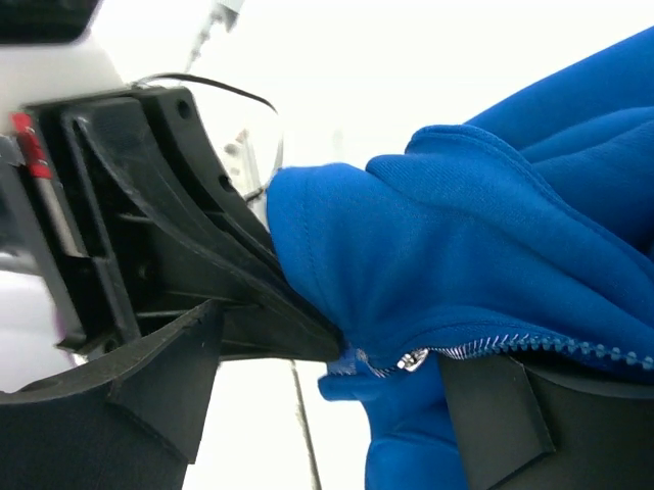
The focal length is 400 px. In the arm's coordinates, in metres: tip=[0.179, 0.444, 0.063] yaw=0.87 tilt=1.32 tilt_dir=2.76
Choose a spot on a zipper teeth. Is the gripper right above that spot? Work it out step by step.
Zipper teeth: at (501, 344)
Going straight down, the gripper lands at: (326, 310)
Error right in the image ≈ 0.067 m
Error up in the image ≈ -0.018 m
Image right, in the arm's axes = (cos(yaw), sin(yaw)) = (cos(0.87), sin(0.87)) = (0.645, 0.764)
Image up, in the arm's axes = (-sin(yaw), cos(yaw)) = (-0.764, 0.645)
Move = error right · image right + error up · image up = 0.067 · (0.645, 0.764) + (-0.018) · (-0.764, 0.645) = (0.057, 0.040) m
Target = tip + move = (0.179, 0.444) + (0.057, 0.040) = (0.236, 0.484) m
Length of the move = √(0.057² + 0.040²) = 0.070 m
Lined up (within 0.02 m)? 0.070 ≥ 0.02, so no
